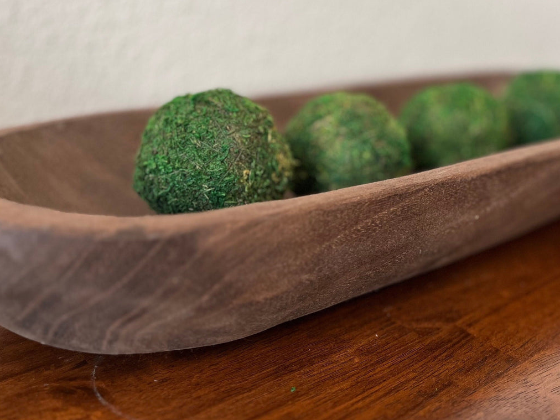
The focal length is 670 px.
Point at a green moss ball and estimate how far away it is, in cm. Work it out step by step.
Location: (210, 154)
Endpoints: (136, 162), (289, 146)
Span in the image = √((289 - 136)² + (162 - 146)²) = 154 px
Real span ≈ 8.5 cm
Depth = focal length · real span / span in the image = 670 · 8.5 / 154 = 37.0 cm
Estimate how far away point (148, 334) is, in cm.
30.2
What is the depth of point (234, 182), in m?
0.368
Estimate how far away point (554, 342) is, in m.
0.375
